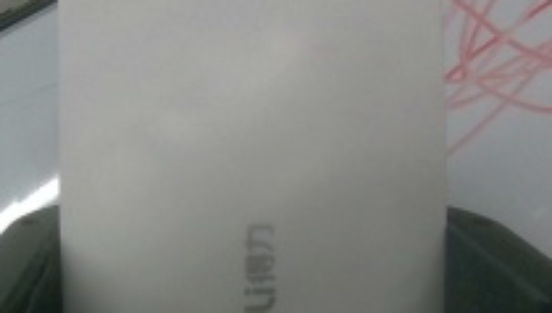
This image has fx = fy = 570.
> Where in the image do you see the white eraser, and how far from the camera (in cm)? (Use "None" if it's out of view.)
column 248, row 209, 8.8 centimeters
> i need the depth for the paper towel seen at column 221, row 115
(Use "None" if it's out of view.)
None
